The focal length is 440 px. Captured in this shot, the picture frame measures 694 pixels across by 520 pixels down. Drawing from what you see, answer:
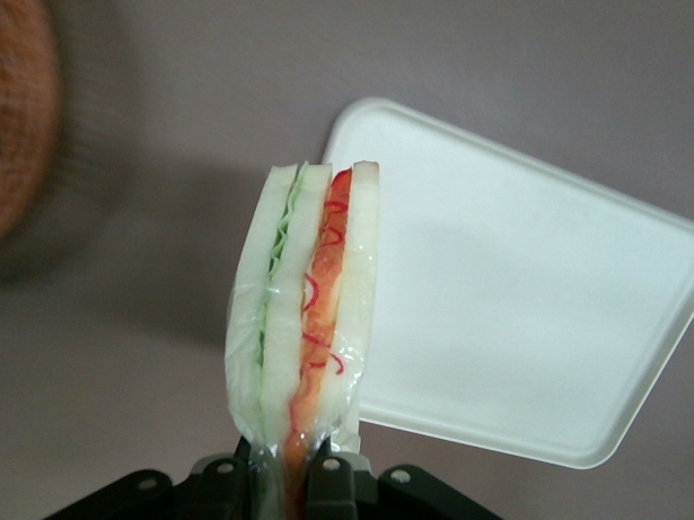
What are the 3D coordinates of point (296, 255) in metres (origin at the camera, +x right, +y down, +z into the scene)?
(-0.016, -0.001, 0.135)

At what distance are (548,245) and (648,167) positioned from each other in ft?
0.35

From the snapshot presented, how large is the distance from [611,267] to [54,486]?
0.54 m

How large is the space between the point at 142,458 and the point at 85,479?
0.181 feet

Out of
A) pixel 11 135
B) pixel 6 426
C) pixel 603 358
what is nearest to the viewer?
pixel 11 135

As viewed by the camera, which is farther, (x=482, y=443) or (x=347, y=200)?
(x=482, y=443)

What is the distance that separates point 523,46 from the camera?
1.108 ft

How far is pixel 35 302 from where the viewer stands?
0.35 m

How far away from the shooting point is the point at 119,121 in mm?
319

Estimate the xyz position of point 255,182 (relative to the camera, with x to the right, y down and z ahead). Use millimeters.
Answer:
(-71, -61, 342)

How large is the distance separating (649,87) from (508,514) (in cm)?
43.4

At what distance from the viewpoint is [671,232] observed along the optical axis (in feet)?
1.29

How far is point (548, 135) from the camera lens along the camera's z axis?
358 mm

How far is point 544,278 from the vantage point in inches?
15.39

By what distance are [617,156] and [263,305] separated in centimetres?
36.5

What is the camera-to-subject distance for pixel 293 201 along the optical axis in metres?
0.15

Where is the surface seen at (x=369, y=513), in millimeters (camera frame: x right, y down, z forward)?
(5, 60, 103)

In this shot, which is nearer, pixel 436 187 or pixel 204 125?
pixel 204 125

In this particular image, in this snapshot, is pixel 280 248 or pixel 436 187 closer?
pixel 280 248

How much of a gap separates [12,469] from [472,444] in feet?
1.38

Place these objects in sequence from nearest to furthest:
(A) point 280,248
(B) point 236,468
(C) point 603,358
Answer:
(B) point 236,468, (A) point 280,248, (C) point 603,358

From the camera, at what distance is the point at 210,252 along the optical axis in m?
0.35

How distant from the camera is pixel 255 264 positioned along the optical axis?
13.6cm
